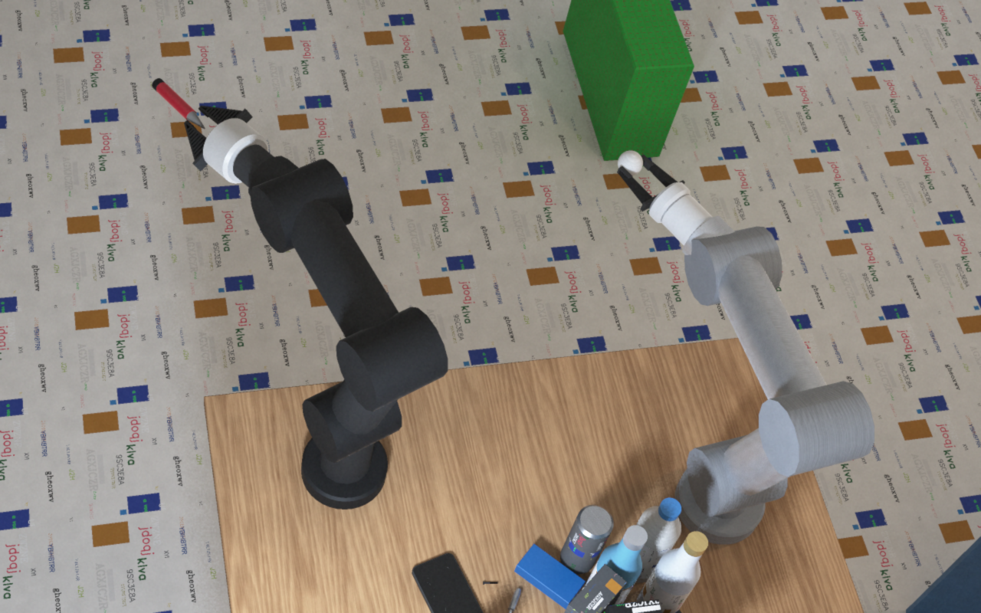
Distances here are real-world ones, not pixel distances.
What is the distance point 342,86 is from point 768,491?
6.651 feet

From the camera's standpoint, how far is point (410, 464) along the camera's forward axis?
226.7cm

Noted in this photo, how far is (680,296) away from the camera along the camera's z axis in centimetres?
365.2

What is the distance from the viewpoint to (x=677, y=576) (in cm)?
205.8

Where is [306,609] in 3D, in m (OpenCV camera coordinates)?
(-0.261, 0.430, 2.117)

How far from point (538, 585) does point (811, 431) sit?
49.9 centimetres

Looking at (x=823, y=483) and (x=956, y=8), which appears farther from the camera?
(x=956, y=8)

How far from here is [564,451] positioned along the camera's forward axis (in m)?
2.32

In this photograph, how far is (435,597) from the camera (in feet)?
7.05

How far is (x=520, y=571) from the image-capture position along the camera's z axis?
2.18m

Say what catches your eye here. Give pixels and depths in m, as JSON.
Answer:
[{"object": "ball", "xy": [631, 162], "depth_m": 2.344}, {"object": "can", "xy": [586, 539], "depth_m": 2.108}]

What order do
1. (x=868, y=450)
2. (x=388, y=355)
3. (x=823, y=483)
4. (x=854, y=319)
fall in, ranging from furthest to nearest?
(x=854, y=319), (x=823, y=483), (x=868, y=450), (x=388, y=355)

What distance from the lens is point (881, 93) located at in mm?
4132

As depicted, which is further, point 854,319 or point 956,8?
point 956,8

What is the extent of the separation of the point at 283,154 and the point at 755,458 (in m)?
1.96

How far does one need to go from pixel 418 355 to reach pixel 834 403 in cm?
54.5

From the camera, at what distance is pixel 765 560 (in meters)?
2.27

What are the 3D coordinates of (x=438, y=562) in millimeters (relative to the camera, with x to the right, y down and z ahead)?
(-77, 373, 2178)
